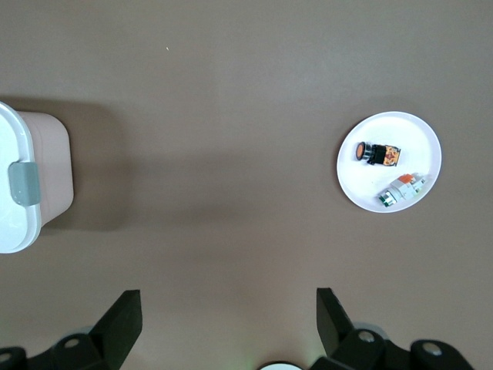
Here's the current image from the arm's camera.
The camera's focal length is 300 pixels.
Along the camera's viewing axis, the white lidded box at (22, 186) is 43.4 cm out.
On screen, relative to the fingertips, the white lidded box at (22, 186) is higher.
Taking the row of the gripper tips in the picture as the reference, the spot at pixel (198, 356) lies below it.
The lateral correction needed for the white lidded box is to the left.
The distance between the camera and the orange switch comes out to 52.0 cm.
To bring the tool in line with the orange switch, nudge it right.
